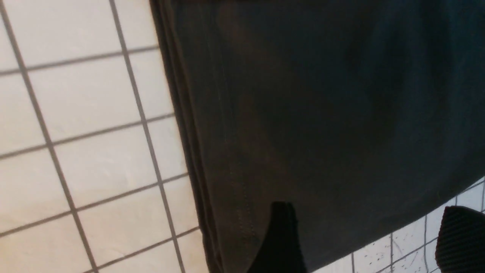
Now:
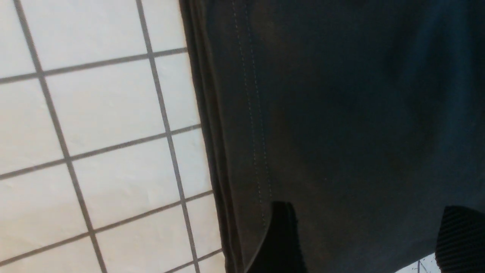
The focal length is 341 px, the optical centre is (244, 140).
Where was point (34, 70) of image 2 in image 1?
[17, 66]
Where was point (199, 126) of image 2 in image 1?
[173, 115]
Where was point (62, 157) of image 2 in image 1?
[44, 142]
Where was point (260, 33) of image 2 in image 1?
[227, 28]
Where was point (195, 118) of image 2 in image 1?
[168, 107]
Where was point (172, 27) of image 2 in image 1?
[144, 25]
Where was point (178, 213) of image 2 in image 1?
[156, 193]
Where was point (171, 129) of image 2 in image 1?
[146, 117]
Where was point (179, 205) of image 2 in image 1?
[157, 186]
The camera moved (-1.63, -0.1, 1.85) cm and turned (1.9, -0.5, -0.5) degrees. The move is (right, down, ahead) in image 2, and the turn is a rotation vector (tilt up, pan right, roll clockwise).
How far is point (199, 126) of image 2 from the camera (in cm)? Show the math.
Match in image 1: (173, 115)
Lens distortion: small
Without the rotation = (173, 115) rotated by (-1.9, 0.5, 0.5) degrees = (176, 126)
Shift in x = 176 - 199 = -23 px
Pixels from centre = 176 - 244 = -68 px
Depth = (focal length * move right - pixels from centre * move ahead) / shift = (341 * (-1.63) - (-68) * 1.85) / (-23) = (-555.83 - (-125.8)) / (-23) = -430.03 / (-23) = 18.7 cm
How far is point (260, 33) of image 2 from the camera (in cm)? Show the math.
Match in image 1: (227, 28)
Lens distortion: small
Without the rotation = (227, 28) rotated by (-1.9, 0.5, 0.5) degrees = (231, 40)
Shift in x = 231 - 260 = -29 px
Pixels from centre = 231 - 244 = -13 px
Depth = (focal length * move right - pixels from centre * move ahead) / shift = (341 * (-1.63) - (-13) * 1.85) / (-29) = (-555.83 - (-24.05)) / (-29) = -531.78 / (-29) = 18.3 cm
